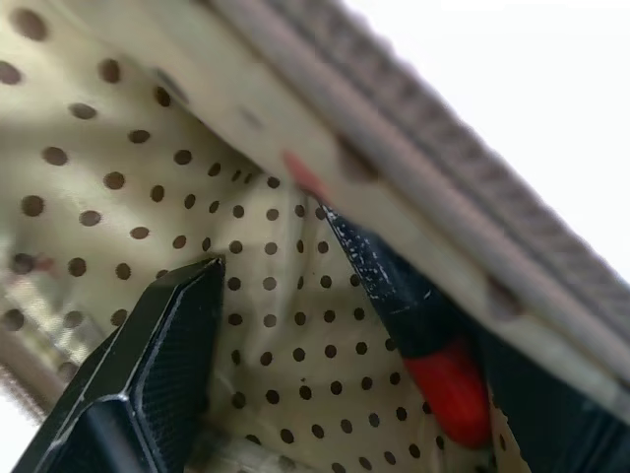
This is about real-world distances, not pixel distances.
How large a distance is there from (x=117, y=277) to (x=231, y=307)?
0.091 ft

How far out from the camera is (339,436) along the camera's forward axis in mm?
96

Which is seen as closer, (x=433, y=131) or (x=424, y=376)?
(x=433, y=131)

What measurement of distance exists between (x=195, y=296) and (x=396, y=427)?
6.0 cm

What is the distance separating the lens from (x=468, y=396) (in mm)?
89

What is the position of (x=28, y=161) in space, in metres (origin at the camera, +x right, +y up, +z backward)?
(-0.051, 0.013, -0.071)

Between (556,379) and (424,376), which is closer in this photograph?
(556,379)

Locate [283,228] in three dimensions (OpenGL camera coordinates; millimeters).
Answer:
(-7, 2, -96)

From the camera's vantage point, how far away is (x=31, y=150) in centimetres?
7.1

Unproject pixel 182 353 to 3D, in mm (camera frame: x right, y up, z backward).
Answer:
(-23, -22, -71)

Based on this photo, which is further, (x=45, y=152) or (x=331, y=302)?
(x=331, y=302)

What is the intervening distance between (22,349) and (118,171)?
39 millimetres

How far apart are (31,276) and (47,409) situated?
0.084ft

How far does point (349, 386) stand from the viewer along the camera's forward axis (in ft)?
0.321

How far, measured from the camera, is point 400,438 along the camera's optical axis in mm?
96

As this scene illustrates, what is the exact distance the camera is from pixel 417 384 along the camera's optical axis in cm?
9.4

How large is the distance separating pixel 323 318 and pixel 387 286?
0.021 m

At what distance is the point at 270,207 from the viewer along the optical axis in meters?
0.095

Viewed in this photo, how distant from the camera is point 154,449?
0.202 ft

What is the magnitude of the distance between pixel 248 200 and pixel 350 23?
1.86 inches

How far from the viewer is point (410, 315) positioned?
0.289ft
